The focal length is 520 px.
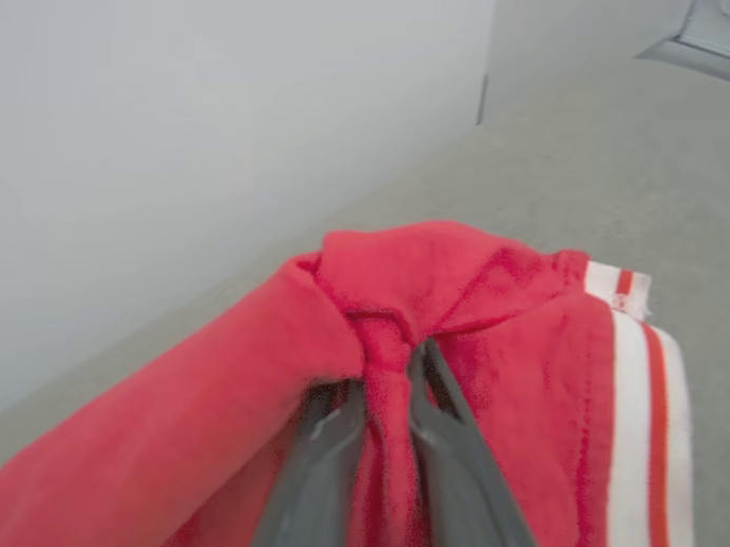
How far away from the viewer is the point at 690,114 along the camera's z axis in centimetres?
44.7

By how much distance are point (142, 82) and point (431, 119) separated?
29.6 cm

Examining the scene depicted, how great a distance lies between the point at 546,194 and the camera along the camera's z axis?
0.372 m

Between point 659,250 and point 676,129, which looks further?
point 676,129

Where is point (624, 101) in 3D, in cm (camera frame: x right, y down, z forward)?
(23.9, -15.9, 46.7)

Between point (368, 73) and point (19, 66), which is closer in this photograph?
point (19, 66)

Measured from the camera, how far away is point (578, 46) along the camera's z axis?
27.51 inches

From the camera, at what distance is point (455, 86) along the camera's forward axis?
0.532 meters

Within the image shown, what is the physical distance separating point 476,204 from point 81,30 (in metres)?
0.263

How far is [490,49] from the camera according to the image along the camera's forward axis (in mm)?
544

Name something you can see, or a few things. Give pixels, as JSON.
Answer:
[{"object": "red jersey cloth", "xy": [135, 494]}]

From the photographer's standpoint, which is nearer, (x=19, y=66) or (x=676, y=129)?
(x=19, y=66)

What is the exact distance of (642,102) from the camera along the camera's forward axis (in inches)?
18.32

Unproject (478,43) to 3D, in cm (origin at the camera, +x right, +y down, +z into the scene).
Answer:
(11.6, -23.7, 52.5)

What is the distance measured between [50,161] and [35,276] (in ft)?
0.255

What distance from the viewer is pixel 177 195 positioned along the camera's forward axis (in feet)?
1.234

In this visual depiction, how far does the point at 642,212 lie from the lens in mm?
352

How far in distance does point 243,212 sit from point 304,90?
0.108 meters
